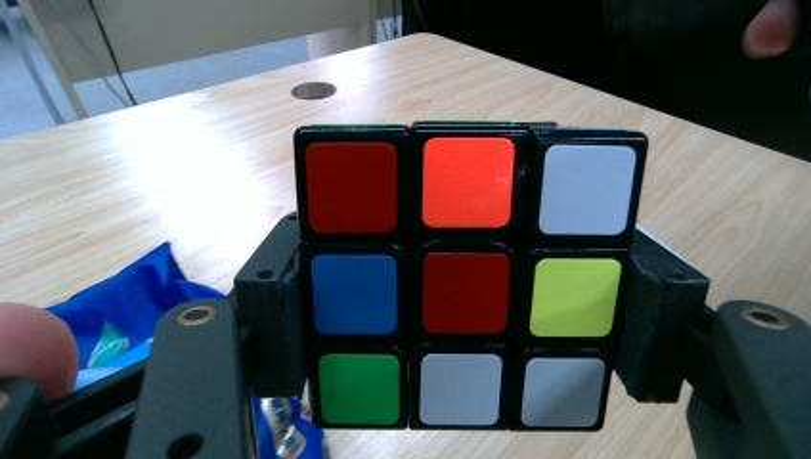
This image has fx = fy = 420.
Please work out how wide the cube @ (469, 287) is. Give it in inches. 2.3 in
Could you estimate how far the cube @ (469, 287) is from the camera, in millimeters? 76 mm
